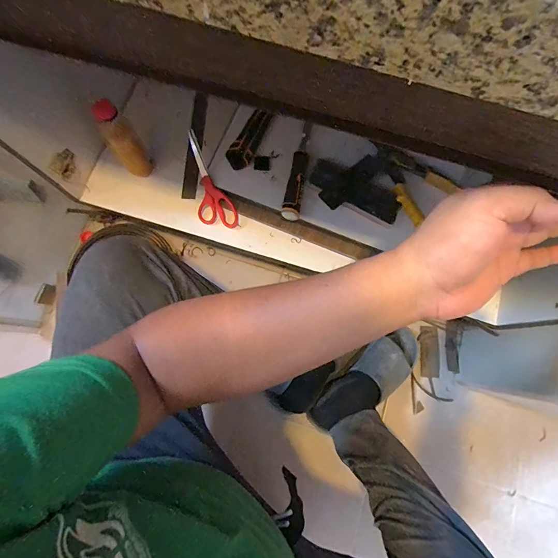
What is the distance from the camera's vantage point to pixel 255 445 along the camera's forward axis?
716mm

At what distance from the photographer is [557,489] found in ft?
2.292

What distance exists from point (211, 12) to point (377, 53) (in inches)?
3.12

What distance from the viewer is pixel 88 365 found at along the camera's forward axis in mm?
238

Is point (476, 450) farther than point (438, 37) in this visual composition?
Yes

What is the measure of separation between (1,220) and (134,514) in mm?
917

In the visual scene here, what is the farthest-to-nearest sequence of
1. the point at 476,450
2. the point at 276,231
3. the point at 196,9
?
the point at 476,450, the point at 276,231, the point at 196,9

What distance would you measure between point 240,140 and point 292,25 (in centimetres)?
51.6

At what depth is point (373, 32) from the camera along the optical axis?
140 mm

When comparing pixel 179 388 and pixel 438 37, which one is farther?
pixel 179 388

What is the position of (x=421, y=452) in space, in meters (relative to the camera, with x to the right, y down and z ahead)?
(0.309, 0.376, 0.718)

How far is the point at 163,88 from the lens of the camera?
0.644 metres

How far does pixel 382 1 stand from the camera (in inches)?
5.04

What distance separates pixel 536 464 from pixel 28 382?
3.068 feet

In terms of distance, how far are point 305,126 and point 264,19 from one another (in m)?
0.511

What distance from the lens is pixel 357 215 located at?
605 mm

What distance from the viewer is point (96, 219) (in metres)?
0.815

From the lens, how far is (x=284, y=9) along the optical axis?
0.468ft

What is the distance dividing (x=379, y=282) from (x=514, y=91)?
12.8 cm

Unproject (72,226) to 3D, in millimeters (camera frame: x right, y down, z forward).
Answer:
(-514, -131, 824)

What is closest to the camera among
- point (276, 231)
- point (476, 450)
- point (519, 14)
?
point (519, 14)

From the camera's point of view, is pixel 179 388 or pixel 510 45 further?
pixel 179 388

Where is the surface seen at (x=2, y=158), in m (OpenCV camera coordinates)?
(-0.657, -0.287, 0.788)
